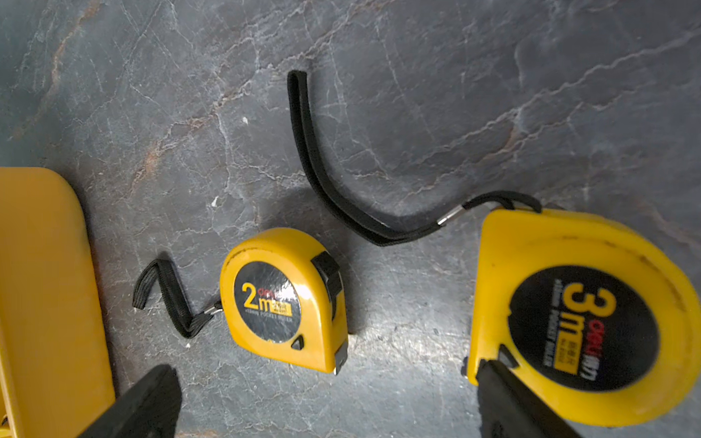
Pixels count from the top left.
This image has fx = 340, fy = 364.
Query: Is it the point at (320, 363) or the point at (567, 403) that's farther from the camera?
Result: the point at (320, 363)
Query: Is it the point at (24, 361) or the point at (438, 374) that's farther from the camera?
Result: the point at (24, 361)
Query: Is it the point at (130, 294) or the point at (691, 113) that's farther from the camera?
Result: the point at (130, 294)
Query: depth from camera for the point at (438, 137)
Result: Depth: 5.3 inches.
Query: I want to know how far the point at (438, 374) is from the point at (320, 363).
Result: It comes to 2.0 inches.
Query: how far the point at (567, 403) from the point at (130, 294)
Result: I get 9.9 inches.
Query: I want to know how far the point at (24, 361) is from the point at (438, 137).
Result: My estimate is 10.2 inches.
